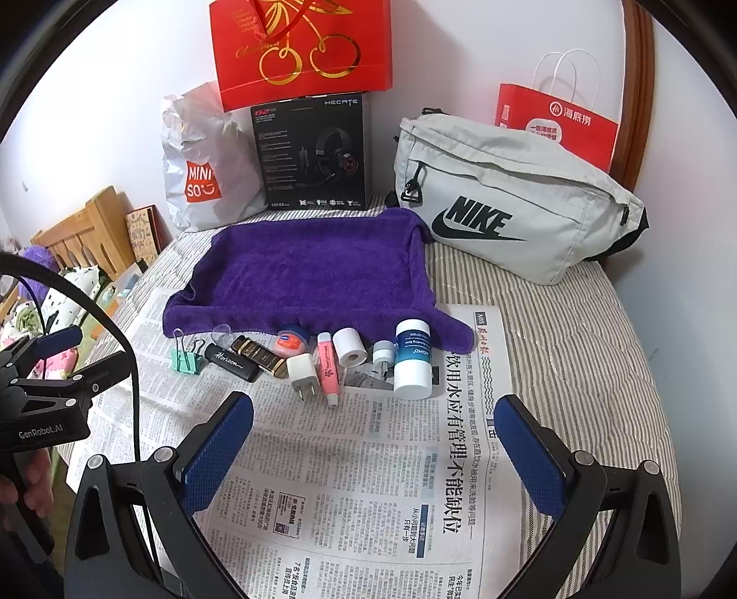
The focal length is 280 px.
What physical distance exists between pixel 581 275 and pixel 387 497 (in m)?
0.463

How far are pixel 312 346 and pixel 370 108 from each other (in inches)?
17.50

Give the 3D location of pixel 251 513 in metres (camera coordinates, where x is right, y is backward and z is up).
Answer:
(-0.107, -0.184, -0.174)

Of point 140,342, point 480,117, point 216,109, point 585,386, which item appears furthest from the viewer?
point 480,117

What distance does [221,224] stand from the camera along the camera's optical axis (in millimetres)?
515

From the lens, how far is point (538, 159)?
307 mm

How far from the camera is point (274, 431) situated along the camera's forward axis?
0.792 ft

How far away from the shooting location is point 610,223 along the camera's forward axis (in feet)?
0.906

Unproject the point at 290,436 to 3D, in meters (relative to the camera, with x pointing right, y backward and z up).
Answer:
(-0.078, -0.239, -0.115)

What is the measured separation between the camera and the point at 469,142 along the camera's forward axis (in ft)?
1.144

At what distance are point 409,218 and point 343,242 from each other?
4.39 inches

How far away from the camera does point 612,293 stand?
367 mm

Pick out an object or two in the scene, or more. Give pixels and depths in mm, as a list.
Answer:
- white roll (349, 346): 282 mm
- white charger plug (303, 374): 262 mm
- red paper bag (559, 122): 327 mm
- blue-and-white bottle (412, 360): 260 mm
- pink tube (328, 368): 281 mm

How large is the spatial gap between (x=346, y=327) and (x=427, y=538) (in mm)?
225

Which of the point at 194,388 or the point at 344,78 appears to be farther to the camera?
the point at 344,78

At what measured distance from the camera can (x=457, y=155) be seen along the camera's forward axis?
0.357m

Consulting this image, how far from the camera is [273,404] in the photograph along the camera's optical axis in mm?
263

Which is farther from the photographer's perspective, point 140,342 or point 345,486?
point 140,342
